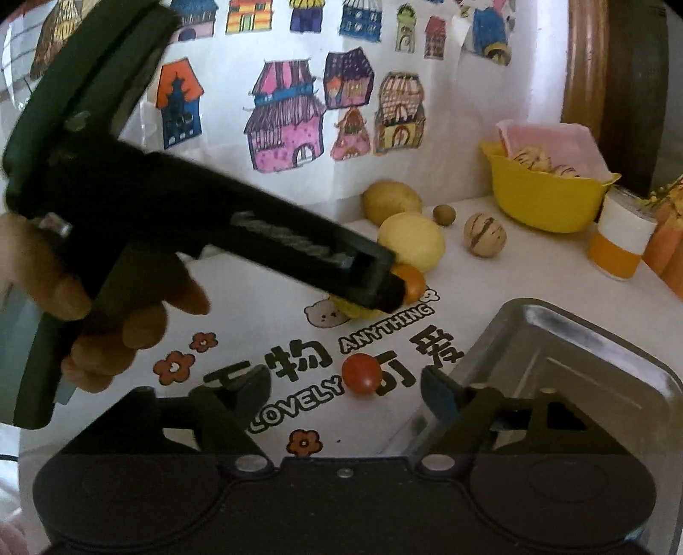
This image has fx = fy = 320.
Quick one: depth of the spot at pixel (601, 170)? Roughly 0.308 m.
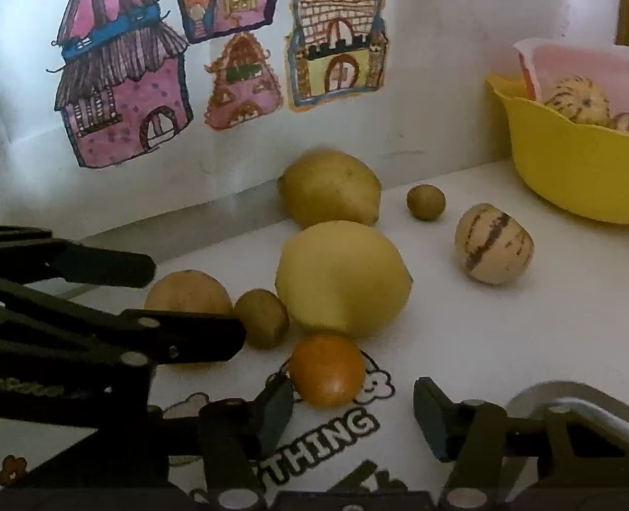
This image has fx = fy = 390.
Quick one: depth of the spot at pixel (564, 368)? Roughly 0.163 m.
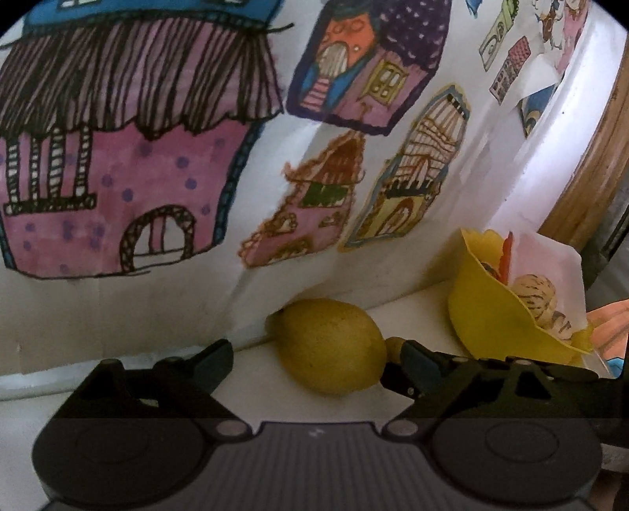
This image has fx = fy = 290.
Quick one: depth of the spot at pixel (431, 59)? Roughly 0.080 m.
